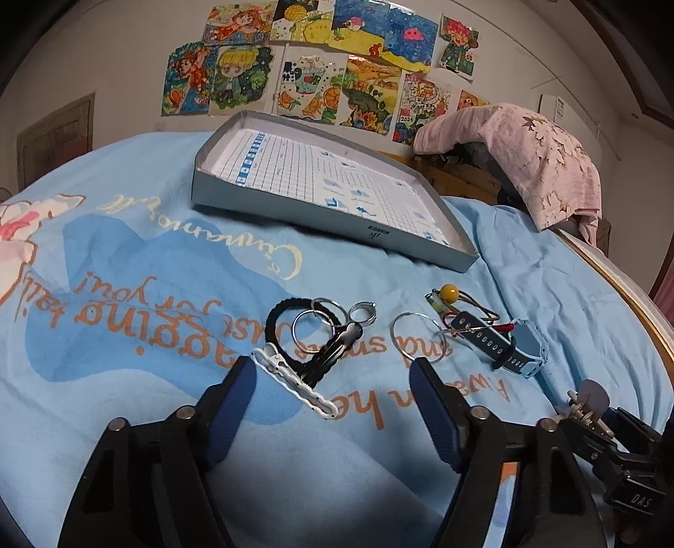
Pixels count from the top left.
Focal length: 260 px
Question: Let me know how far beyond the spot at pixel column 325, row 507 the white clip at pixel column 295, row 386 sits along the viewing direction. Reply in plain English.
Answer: Estimated 5.1 cm.

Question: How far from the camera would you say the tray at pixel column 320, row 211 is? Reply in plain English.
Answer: I'd estimate 22.3 cm.

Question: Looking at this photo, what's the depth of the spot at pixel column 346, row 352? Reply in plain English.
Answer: I'd estimate 16.3 cm.

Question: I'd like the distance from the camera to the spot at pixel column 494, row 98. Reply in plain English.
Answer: It's roughly 90.9 cm from the lens.

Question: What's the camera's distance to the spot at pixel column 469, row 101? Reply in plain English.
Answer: It's roughly 93.3 cm from the lens.

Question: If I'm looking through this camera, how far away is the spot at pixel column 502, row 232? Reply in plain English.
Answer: Approximately 42.3 cm.

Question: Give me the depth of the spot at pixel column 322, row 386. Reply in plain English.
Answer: Roughly 14.1 cm.

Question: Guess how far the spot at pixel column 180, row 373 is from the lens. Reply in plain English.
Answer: Looks like 9.2 cm.

